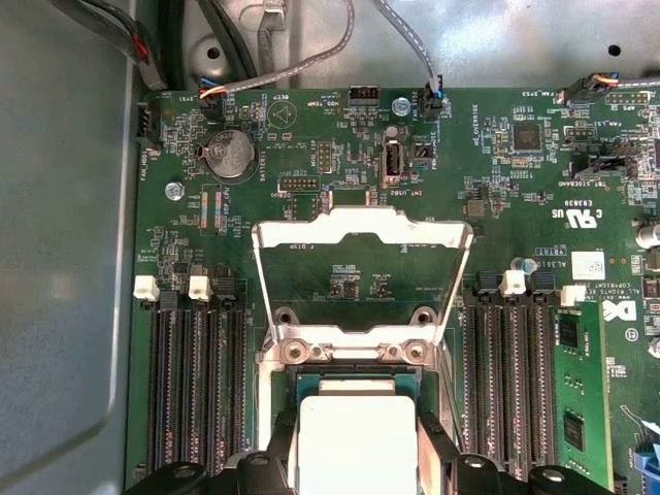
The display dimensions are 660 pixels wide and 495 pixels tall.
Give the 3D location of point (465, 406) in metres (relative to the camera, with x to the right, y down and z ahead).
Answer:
(0.053, 0.060, 0.158)

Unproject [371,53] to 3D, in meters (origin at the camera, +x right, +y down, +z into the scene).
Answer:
(0.019, -0.093, 0.189)

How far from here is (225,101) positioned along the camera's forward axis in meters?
0.17

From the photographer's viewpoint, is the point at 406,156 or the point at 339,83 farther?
the point at 339,83

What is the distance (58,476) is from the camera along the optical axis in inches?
4.97

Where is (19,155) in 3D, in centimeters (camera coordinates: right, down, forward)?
(-8.5, -2.7, 11.1)

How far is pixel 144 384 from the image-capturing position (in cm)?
16.2

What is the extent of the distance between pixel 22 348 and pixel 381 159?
13.7cm

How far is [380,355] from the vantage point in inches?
6.19

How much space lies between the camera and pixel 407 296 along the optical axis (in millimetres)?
164

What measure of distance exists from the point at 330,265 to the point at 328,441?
0.07 metres

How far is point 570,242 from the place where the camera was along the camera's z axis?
0.16m

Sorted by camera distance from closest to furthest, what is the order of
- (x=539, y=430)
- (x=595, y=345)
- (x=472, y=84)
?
(x=595, y=345)
(x=539, y=430)
(x=472, y=84)

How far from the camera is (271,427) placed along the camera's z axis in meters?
0.16

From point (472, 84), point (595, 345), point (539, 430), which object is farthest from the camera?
point (472, 84)

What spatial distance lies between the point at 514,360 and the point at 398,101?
0.373 ft

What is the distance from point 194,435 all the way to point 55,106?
126 millimetres

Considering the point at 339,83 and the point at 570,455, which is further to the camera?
the point at 339,83

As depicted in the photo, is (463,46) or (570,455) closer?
(570,455)

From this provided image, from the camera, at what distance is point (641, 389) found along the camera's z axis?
6.24 inches

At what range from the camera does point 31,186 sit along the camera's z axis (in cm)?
11.5

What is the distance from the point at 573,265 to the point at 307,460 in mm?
128
